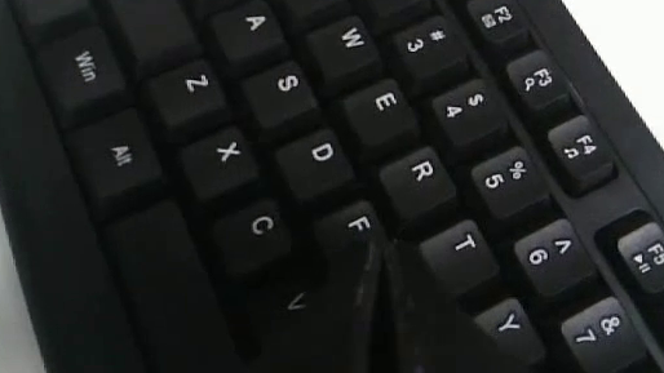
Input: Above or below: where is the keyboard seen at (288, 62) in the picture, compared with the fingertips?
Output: Above.
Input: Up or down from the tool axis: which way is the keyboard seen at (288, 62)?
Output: Up.
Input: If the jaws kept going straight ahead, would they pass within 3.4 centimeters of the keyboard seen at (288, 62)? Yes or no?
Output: No.
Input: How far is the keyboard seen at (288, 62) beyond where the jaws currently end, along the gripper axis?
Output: 1.9 inches.
